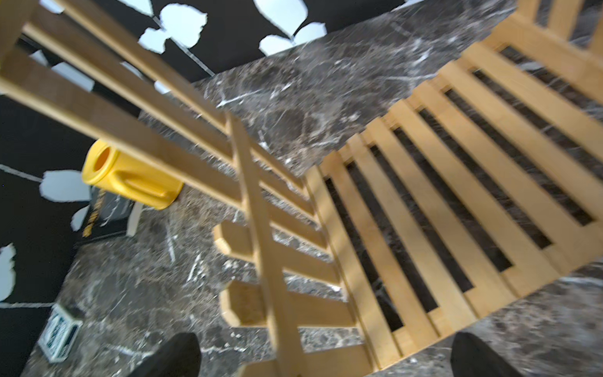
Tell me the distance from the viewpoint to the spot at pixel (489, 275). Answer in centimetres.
Roughly 18.9 cm from the viewpoint.
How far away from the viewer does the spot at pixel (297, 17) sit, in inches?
Somewhere near 17.6 in.
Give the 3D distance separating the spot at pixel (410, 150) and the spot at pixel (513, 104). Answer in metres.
Roughly 0.101 m.
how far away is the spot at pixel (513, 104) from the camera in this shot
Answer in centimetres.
Estimated at 23.5 cm.
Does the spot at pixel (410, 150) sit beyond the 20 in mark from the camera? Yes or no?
no
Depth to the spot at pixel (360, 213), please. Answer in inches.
The depth is 10.7 in.
